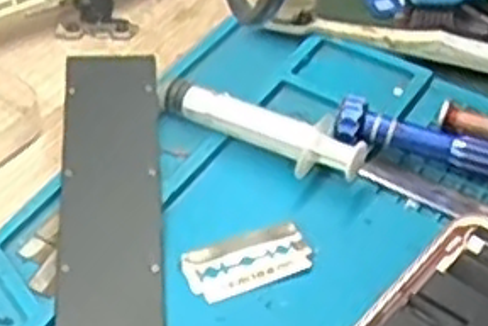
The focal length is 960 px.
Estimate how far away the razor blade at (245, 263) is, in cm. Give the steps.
Opposite edges: (187, 282), (308, 242)
Actual size ≈ 4.3 cm
Apparent size = √((308 - 187)² + (282 - 242)²) = 127 px
Distance = focal length × actual size / apparent size = 960 × 4.3 / 127 = 32.5 cm
